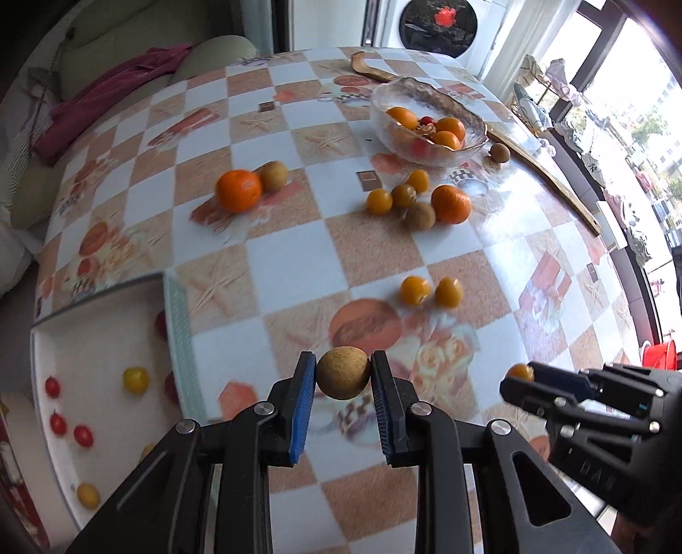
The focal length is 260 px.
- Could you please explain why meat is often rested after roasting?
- Resting helps the meat hold on to its juices when it is cut.
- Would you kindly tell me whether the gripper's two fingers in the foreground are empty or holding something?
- The gripper's fingers are holding a small round item.
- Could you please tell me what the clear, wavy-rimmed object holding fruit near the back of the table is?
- A bowl
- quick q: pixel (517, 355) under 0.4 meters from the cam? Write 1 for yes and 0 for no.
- 1
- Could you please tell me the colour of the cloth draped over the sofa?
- Dark red or maroon
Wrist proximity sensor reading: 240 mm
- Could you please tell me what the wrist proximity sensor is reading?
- The wrist proximity sensor is reading 240 mm.
